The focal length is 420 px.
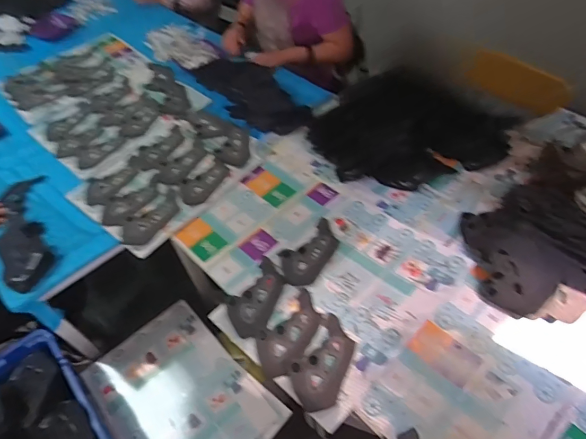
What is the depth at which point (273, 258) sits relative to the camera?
1102mm

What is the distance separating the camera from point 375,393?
0.857 m

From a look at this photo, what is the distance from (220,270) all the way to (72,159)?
2.454 feet

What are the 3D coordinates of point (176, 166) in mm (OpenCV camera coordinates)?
(-377, -169, 1375)

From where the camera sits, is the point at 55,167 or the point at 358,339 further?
the point at 55,167

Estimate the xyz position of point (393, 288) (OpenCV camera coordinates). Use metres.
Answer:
(0.249, 0.173, 1.010)

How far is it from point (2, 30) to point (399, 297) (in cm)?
235.7

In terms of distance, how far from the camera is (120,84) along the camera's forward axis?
1756 mm

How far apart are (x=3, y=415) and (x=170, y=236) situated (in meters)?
0.676

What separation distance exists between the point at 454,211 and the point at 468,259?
0.194 metres

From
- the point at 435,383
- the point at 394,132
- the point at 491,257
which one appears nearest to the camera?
the point at 435,383

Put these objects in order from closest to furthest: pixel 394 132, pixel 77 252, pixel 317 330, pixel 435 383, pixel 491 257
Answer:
pixel 435 383 → pixel 317 330 → pixel 491 257 → pixel 77 252 → pixel 394 132

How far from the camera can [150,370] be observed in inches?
53.04

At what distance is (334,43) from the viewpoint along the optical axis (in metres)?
1.847

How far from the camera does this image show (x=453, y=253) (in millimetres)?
1081

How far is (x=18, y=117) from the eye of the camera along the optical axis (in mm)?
1658

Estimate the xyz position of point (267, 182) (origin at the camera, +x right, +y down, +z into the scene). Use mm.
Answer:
(-79, -113, 1312)

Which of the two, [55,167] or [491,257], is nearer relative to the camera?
[491,257]

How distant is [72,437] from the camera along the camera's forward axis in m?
1.020

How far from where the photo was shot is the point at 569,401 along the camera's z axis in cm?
84.2

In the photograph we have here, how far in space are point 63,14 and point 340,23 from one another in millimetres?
1483

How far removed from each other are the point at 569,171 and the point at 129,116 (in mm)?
1509

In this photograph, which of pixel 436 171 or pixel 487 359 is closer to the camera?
pixel 487 359
